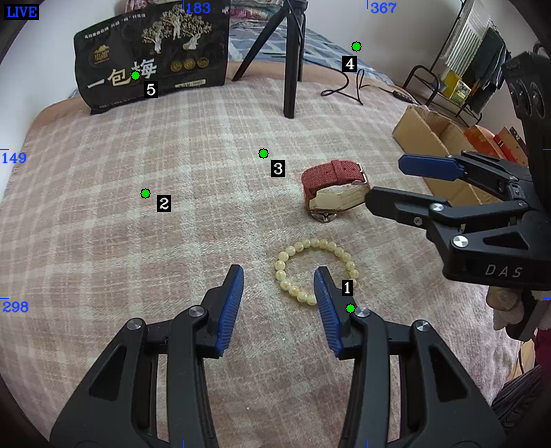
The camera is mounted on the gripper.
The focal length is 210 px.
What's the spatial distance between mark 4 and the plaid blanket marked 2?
73.1 inches
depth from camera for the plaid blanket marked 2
6.2 inches
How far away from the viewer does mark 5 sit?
7.5 inches
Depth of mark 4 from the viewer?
47.0 inches
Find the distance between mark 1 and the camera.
3.1 inches
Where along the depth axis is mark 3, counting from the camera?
8.1 inches
